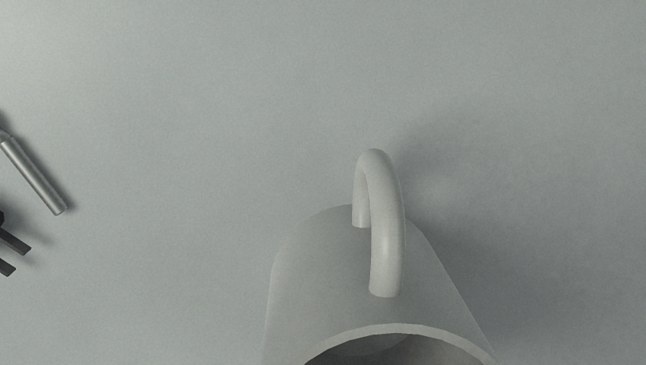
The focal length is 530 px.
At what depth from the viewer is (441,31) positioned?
220mm

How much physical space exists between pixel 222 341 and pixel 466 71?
0.551 ft

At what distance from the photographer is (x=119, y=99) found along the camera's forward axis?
22.3cm

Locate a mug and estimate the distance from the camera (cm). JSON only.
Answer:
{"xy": [351, 306], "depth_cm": 15.5}

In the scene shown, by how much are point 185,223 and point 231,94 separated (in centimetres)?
6.2

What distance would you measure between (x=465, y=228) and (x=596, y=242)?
0.06 m

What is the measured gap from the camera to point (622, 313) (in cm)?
26.1

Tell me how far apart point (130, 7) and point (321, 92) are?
83 millimetres

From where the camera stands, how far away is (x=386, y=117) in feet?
0.75

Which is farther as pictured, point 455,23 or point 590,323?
point 590,323

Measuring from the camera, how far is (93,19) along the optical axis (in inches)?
8.40

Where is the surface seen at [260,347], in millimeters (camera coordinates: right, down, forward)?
(-31, 80, 259)

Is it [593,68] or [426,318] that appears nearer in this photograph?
[426,318]

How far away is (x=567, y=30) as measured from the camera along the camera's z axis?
222 mm

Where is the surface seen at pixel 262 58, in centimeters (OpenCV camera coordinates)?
(-2.5, -5.1, 22.0)

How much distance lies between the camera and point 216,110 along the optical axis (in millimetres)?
226

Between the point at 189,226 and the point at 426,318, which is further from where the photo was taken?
the point at 189,226

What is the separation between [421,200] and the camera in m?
0.24
